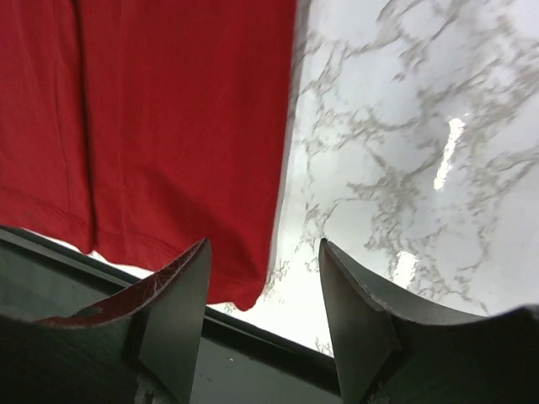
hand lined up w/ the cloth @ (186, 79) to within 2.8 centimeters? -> No
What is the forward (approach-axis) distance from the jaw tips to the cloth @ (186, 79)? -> About 3.6 inches
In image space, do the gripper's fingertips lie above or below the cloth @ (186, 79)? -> Below
